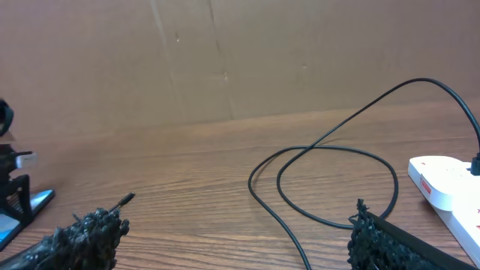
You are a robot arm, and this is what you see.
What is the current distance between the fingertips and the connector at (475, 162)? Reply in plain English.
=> That's about 11 in.
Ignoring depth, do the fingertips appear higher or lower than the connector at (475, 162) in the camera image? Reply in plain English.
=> The fingertips are lower in the camera image.
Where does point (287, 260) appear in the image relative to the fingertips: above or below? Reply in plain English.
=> Point (287, 260) appears below the fingertips in the image.
